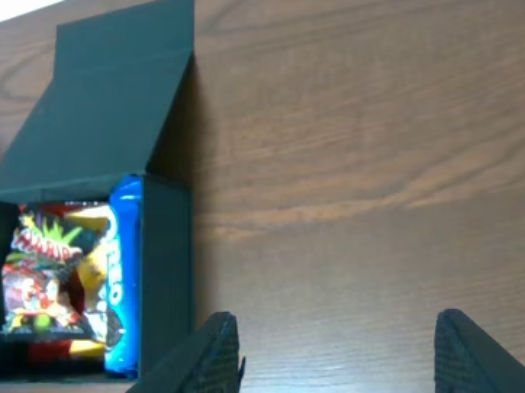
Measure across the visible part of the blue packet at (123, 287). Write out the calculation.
True size ~ 17.4 cm
Opposite edges: (122, 374), (126, 177)
Size in the image = sqrt((126 - 122)**2 + (374 - 177)**2) = 197 px
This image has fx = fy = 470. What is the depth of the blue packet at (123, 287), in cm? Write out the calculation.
Distance from the camera = focal length * true size / size in the image = 470 * 17.4 / 197 = 41.5 cm
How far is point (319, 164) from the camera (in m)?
0.471
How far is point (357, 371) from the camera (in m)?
0.419
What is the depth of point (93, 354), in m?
0.454
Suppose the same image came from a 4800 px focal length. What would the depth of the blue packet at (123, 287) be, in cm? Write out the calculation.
Distance from the camera = focal length * true size / size in the image = 4800 * 17.4 / 197 = 424.0 cm
